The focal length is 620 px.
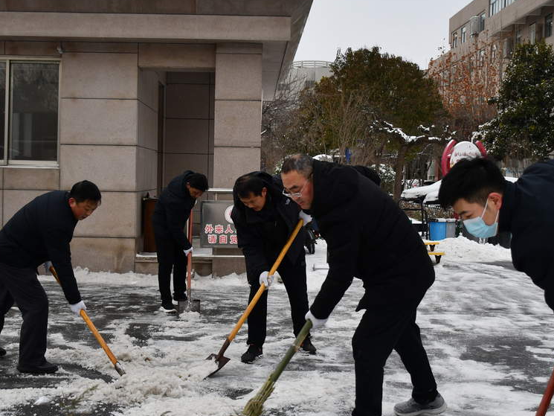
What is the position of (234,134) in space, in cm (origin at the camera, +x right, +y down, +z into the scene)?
(-62, -107, 898)

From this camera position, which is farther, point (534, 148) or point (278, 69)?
point (534, 148)

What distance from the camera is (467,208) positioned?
267cm

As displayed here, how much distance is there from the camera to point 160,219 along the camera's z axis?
6.91 metres

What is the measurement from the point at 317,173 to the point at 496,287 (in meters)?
6.05

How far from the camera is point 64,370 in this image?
4735 mm

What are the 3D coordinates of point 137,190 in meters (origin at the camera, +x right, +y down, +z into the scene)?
(-2.06, -0.25, 9.12)

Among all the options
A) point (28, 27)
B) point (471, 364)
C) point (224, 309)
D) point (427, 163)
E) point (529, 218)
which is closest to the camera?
point (529, 218)

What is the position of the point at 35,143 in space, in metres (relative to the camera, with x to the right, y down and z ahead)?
(-3.60, -0.97, 9.12)

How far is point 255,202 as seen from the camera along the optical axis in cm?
474

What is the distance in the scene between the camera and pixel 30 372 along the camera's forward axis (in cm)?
461

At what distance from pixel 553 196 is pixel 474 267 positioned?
8.61 meters

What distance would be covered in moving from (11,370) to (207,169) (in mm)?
7475

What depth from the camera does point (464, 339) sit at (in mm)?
5923

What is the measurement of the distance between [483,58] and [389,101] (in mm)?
9341

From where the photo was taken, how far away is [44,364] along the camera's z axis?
4.59 metres

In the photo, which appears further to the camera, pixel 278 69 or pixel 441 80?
pixel 441 80

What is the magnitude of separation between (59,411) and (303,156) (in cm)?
222

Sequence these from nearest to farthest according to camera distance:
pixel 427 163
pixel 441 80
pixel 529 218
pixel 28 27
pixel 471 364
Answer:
pixel 529 218 → pixel 471 364 → pixel 28 27 → pixel 441 80 → pixel 427 163

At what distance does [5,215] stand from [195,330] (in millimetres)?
4297

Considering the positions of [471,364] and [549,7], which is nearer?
[471,364]

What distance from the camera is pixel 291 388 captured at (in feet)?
14.4

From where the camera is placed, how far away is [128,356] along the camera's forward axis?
4.93 meters
